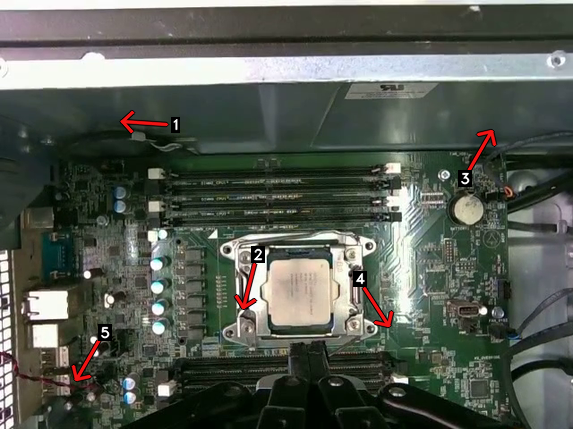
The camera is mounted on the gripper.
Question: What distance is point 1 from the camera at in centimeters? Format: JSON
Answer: {"value_cm": 16.5}

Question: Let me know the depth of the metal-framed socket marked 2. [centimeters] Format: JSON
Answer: {"value_cm": 23.3}

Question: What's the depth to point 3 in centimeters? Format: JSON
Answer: {"value_cm": 19.3}

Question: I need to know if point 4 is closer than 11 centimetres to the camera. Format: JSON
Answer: {"value": false}

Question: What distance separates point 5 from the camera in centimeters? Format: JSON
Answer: {"value_cm": 22.7}

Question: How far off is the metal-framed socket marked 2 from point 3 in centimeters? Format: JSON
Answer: {"value_cm": 18.1}

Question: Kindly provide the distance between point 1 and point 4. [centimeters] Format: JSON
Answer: {"value_cm": 20.2}

